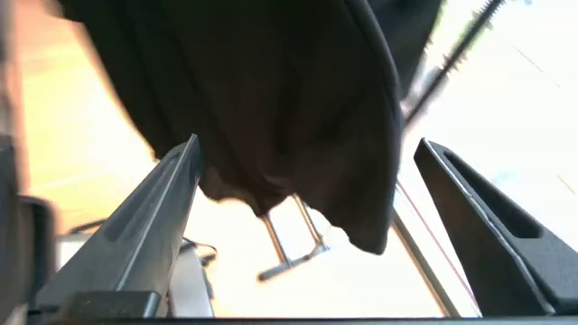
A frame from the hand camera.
Q: What distance is pixel (88, 122) from the camera at? Tell me briefly.
A: Roughly 1.29 metres from the viewpoint.
Q: What distance is pixel (95, 172) from the camera at? Tell me briefly.
A: Roughly 1.18 metres from the viewpoint.
Q: What distance is pixel (424, 230) from the camera at? Tell me briefly.
A: Roughly 1.25 metres from the viewpoint.
Q: What distance is pixel (67, 46) from the camera at? Tell me briefly.
A: Roughly 1.48 metres from the viewpoint.
Q: What distance is pixel (138, 160) from the camera at? Tell me briefly.
A: Roughly 1.23 metres from the viewpoint.
Q: What distance is pixel (400, 230) from the camera at? Tell me briefly.
A: Roughly 1.25 metres from the viewpoint.
